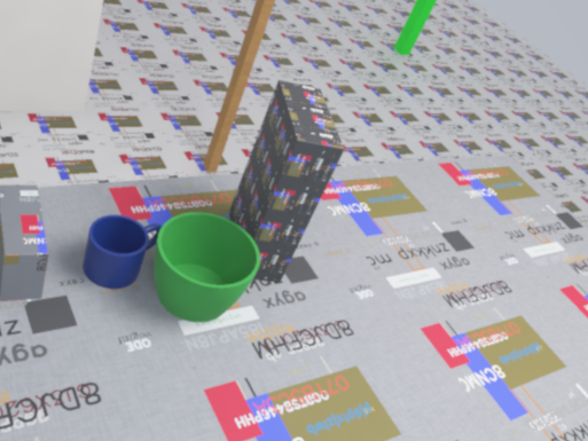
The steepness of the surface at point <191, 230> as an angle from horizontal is 83 degrees.
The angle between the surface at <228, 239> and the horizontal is 83 degrees.
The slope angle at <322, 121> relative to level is 0 degrees.
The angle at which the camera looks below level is 37 degrees.
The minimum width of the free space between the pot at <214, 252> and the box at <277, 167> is 1.0 centimetres.
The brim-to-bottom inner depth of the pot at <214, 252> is 7.7 centimetres.
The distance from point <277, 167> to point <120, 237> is 22.4 centimetres.
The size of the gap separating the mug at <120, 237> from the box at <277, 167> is 10.9 centimetres.
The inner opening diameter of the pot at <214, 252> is 11.9 centimetres.
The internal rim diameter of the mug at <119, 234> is 6.4 centimetres.
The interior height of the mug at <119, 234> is 5.6 centimetres.
